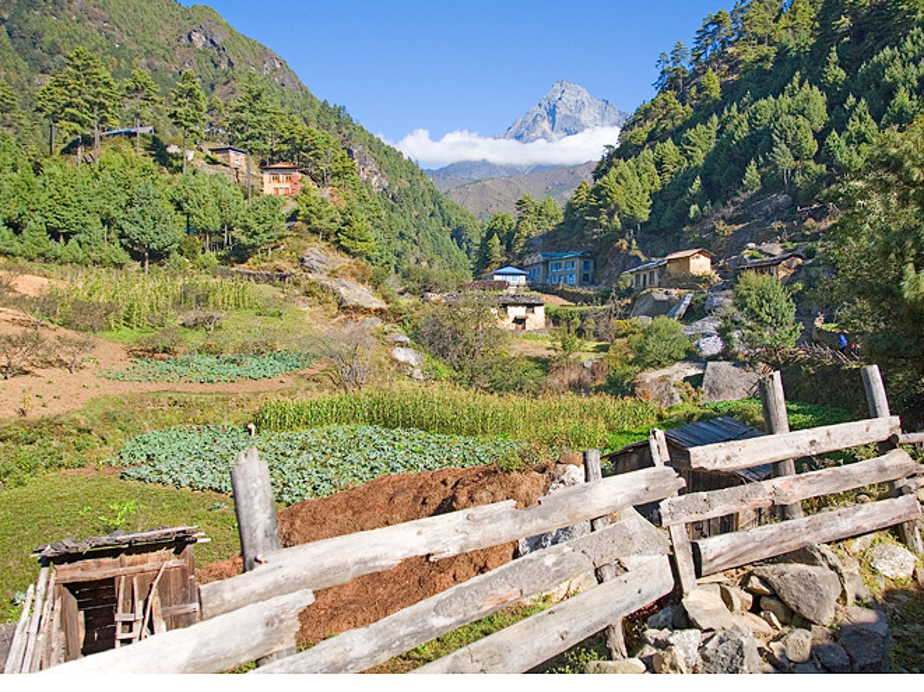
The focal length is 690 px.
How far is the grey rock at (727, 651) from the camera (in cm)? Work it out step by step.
Edges: (696, 659), (761, 659)
True span ≈ 38.2 cm
Apparent span = 761 - 696 = 65 px
Distance = focal length × true span / apparent span = 690 × 38.2 / 65 = 405.5 cm
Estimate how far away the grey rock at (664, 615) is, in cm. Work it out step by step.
Edges: (645, 623), (688, 620)
True span ≈ 29.4 cm
Apparent span = √((688 - 645)² + (623 - 620)²) = 43 px
Distance = focal length × true span / apparent span = 690 × 29.4 / 43 = 471.8 cm
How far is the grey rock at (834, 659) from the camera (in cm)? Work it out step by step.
Edges: (813, 657), (849, 657)
True span ≈ 22.9 cm
Apparent span = 849 - 813 = 36 px
Distance = focal length × true span / apparent span = 690 × 22.9 / 36 = 438.9 cm
